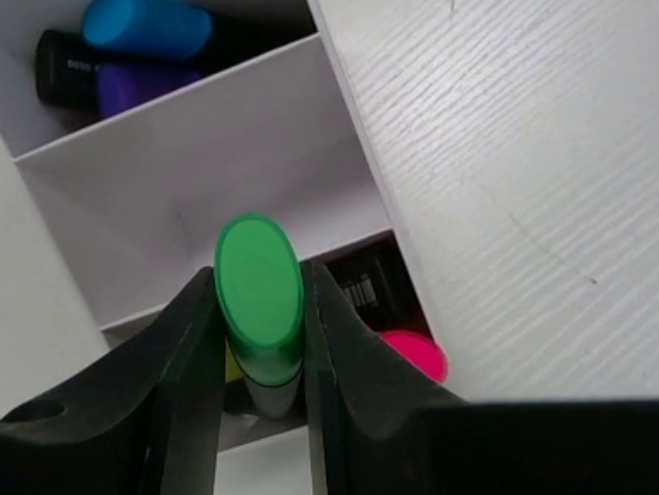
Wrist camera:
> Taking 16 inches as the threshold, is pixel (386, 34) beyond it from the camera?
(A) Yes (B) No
B
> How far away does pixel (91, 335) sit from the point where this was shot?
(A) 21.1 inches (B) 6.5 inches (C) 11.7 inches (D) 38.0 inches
C
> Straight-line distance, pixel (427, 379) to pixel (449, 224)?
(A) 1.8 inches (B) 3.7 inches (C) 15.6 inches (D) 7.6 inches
D
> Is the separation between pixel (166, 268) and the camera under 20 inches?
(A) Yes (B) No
A
